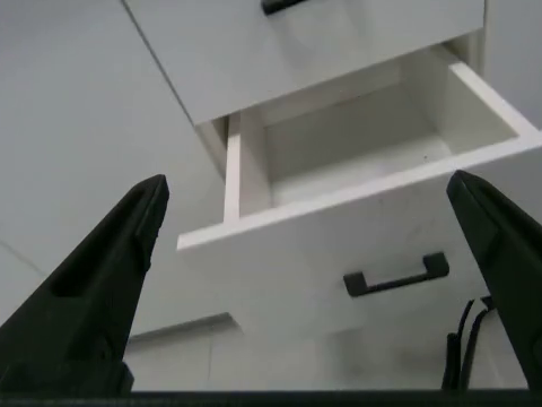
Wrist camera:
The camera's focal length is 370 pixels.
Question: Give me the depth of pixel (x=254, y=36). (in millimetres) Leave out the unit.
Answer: 423

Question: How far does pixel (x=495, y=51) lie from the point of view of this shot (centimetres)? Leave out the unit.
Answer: 44.5

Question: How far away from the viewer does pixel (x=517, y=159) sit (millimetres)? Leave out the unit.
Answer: 277

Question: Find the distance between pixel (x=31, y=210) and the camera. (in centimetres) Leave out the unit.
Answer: 56.9

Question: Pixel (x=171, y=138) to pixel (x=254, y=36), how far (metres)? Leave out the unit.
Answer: 0.174

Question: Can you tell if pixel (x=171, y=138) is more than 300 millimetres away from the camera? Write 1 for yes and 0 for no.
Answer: 1

